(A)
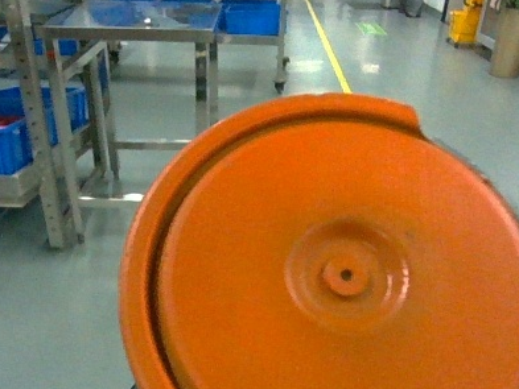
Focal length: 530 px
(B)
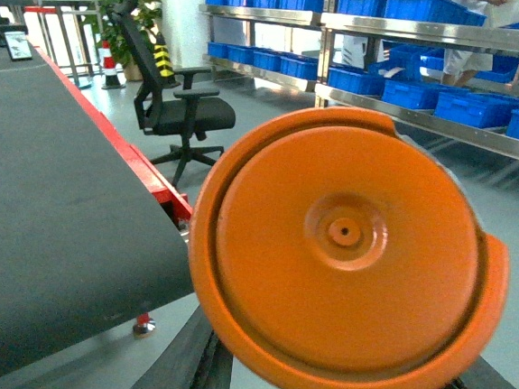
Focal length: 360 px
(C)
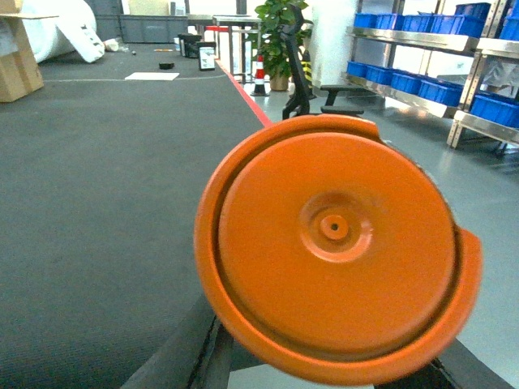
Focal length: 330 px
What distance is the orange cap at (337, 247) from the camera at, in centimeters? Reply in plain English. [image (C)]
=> That's 6.6 cm.
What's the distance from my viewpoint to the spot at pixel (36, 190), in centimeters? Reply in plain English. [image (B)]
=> Approximately 59.5 cm.
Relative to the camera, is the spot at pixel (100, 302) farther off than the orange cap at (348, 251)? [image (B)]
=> Yes
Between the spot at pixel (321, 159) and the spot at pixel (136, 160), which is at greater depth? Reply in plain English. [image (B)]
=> The spot at pixel (136, 160) is further.
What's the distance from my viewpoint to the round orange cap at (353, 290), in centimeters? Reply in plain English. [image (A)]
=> Roughly 6.5 cm from the viewpoint.
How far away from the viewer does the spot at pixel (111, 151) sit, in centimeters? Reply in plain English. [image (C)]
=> The camera is 75.0 cm from the spot at pixel (111, 151).
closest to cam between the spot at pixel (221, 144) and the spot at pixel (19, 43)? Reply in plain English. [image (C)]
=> The spot at pixel (221, 144) is in front.
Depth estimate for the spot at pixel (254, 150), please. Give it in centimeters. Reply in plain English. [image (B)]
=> The camera is 6.5 cm from the spot at pixel (254, 150).
